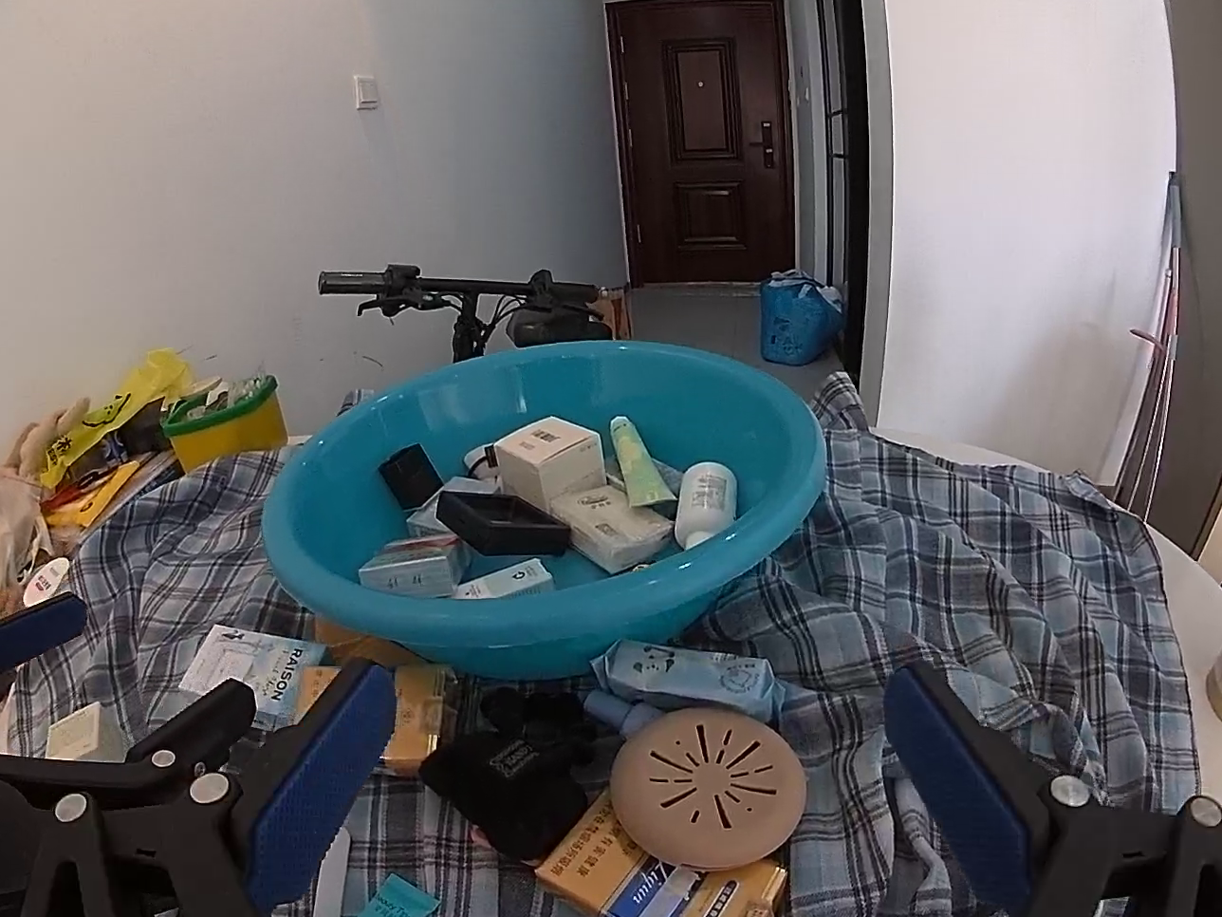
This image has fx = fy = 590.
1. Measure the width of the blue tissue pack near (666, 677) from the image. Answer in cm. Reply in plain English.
I'd put it at 2.7 centimetres.
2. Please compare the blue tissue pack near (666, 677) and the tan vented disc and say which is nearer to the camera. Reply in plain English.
I'd say the tan vented disc.
